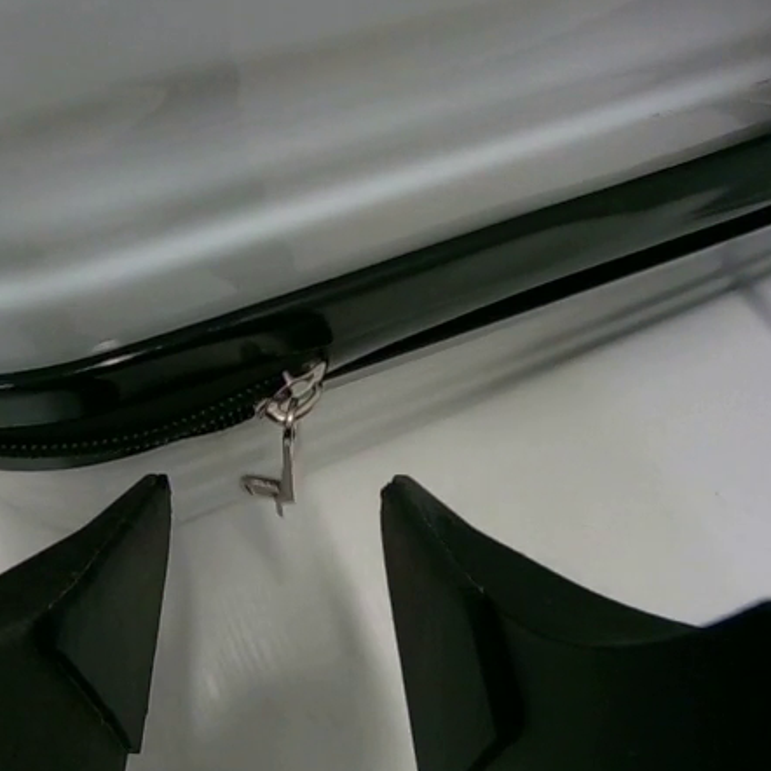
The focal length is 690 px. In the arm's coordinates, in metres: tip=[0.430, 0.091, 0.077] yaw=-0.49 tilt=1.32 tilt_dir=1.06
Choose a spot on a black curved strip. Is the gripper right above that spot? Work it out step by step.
Black curved strip: at (389, 307)
Going straight down, the gripper lands at: (262, 584)
Offset right in the image ≈ 0.019 m
Offset up in the image ≈ 0.024 m
Image right, in the arm's axes = (cos(yaw), sin(yaw)) = (cos(-0.49), sin(-0.49)) = (0.882, -0.471)
Image up, in the arm's axes = (-sin(yaw), cos(yaw)) = (0.471, 0.882)
Move = offset right × image right + offset up × image up = 0.019 × (0.882, -0.471) + 0.024 × (0.471, 0.882) = (0.028, 0.012) m
New position = tip + move = (0.430, 0.091) + (0.028, 0.012) = (0.458, 0.103) m
Length of the move = √(0.028² + 0.012²) = 0.030 m
Lined up (within 0.02 m)? 0.030 ≥ 0.02, so no
